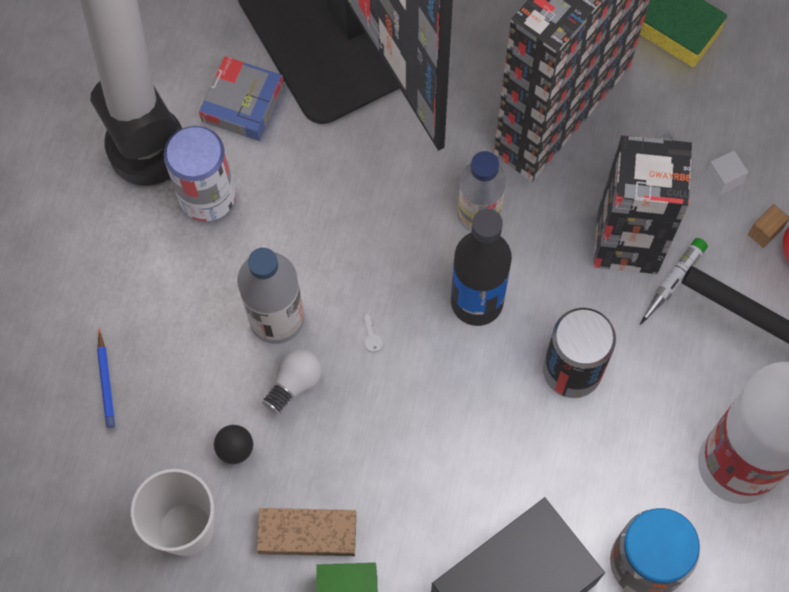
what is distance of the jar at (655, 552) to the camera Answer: 150 centimeters
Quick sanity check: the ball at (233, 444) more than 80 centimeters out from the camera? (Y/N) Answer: Y
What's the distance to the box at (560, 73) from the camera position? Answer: 153 centimeters
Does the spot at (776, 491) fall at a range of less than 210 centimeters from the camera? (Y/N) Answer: Y
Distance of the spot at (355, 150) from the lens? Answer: 177 centimeters
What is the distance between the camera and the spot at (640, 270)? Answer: 170 centimeters
